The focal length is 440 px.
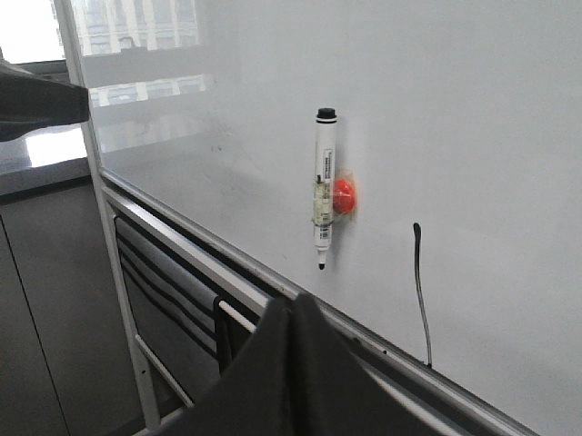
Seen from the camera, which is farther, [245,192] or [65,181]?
[65,181]

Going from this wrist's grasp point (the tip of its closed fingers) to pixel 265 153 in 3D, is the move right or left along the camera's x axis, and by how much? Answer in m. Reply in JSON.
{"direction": "left", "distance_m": 0.029}

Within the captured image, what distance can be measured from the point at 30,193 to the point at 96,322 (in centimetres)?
32.8

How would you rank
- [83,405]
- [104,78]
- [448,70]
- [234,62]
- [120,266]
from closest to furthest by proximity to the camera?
1. [448,70]
2. [234,62]
3. [104,78]
4. [120,266]
5. [83,405]

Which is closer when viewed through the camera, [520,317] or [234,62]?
[520,317]

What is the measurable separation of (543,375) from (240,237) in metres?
0.332

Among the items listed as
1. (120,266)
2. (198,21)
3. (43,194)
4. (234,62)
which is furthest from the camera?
(120,266)

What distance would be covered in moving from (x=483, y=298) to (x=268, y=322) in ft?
0.764

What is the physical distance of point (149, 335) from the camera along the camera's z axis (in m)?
0.914

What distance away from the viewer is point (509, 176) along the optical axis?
253 millimetres

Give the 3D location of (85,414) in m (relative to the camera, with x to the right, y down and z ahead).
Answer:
(-0.491, 0.485, 1.057)

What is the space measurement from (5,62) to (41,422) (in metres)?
0.987

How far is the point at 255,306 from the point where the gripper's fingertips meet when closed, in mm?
414

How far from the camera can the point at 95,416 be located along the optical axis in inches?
42.20

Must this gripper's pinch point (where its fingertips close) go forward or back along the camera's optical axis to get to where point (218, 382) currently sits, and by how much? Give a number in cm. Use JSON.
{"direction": "back", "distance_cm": 4.2}

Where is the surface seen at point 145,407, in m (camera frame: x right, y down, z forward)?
(-0.379, 0.503, 1.135)

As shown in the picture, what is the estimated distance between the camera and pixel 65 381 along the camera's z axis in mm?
1003

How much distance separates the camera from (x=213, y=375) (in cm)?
68.3

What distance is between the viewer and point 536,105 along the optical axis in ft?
0.760

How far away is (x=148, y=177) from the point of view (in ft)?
2.272

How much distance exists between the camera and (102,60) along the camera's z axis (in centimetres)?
70.4

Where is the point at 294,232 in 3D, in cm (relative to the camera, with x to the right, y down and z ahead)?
(-0.1, 2.4, 43.0)

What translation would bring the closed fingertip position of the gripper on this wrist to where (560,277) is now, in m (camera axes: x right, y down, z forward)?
(0.145, 0.006, 0.129)

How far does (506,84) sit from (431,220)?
0.099 meters

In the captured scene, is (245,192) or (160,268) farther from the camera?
(160,268)

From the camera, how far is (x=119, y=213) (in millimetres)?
880

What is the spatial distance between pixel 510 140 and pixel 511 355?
13.7 cm
